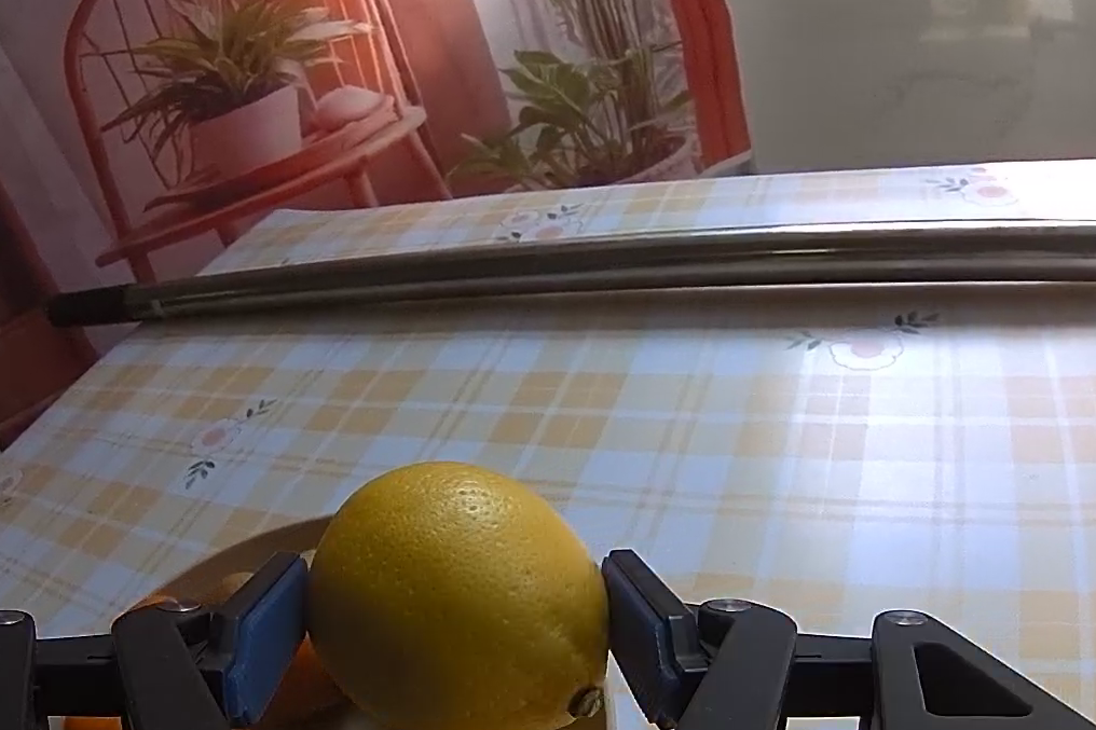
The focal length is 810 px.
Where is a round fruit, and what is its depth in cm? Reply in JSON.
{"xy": [452, 595], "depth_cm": 11.8}
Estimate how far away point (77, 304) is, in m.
0.638
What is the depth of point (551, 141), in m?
1.091
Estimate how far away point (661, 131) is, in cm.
112.3
